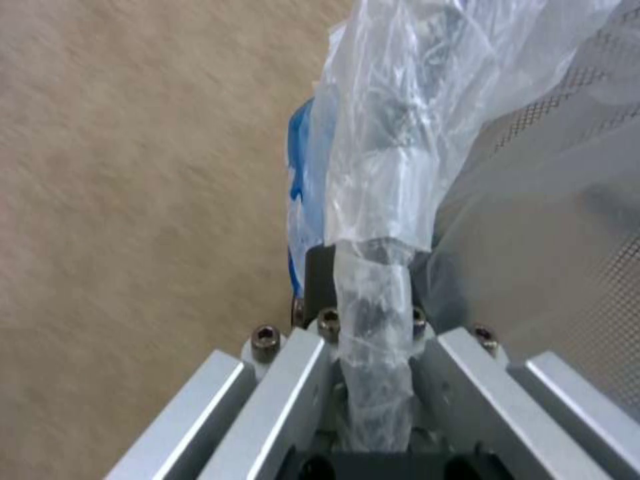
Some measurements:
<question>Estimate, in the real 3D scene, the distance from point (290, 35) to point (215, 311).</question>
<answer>329 millimeters.</answer>
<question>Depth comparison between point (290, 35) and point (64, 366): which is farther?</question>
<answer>Point (290, 35).</answer>
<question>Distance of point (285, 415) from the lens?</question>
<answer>70 millimeters.</answer>
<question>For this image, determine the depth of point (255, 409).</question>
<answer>71 millimeters.</answer>
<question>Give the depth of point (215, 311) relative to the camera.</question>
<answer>369 millimeters.</answer>
